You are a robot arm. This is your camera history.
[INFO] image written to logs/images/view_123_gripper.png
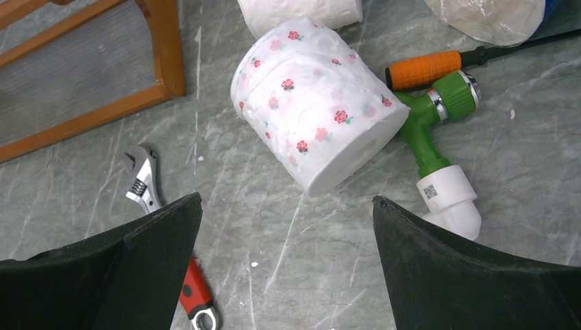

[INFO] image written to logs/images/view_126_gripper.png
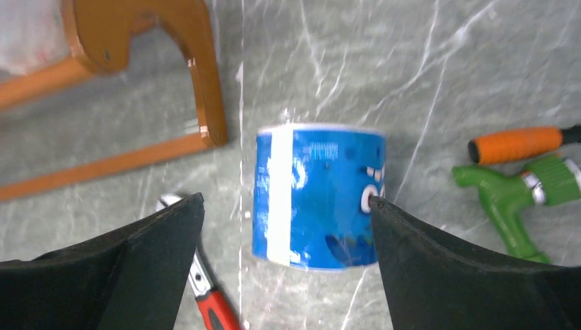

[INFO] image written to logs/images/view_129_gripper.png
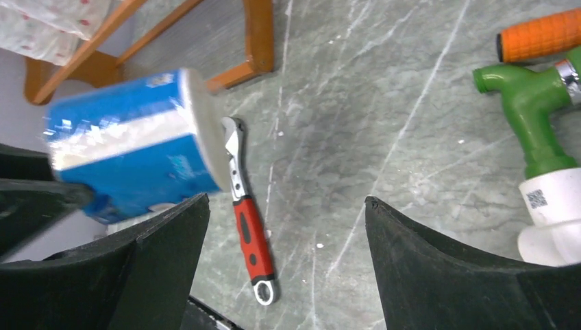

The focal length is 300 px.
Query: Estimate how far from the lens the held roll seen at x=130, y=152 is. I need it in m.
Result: 0.198
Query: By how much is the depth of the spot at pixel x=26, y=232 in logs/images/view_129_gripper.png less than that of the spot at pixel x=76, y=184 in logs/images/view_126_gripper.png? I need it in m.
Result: 0.224
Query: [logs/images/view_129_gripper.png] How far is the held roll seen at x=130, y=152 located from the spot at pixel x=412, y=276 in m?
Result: 0.187
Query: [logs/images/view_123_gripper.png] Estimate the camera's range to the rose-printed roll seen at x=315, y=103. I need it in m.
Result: 0.215
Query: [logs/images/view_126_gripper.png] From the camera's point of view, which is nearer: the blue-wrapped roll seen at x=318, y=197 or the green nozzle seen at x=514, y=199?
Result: blue-wrapped roll
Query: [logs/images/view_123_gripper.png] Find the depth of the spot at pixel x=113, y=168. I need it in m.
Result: 0.418
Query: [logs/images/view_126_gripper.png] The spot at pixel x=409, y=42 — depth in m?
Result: 0.295
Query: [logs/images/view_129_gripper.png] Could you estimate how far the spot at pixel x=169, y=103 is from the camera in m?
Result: 0.202
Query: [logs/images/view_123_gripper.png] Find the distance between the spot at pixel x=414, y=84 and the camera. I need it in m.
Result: 0.275
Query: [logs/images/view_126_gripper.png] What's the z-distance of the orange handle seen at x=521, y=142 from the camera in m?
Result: 0.241
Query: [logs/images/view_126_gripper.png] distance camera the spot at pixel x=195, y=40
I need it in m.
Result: 0.321
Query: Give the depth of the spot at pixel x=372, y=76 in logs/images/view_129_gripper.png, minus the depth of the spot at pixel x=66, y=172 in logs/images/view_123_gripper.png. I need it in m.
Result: -0.146
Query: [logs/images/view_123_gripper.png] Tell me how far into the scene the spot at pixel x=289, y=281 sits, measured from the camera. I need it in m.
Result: 0.314
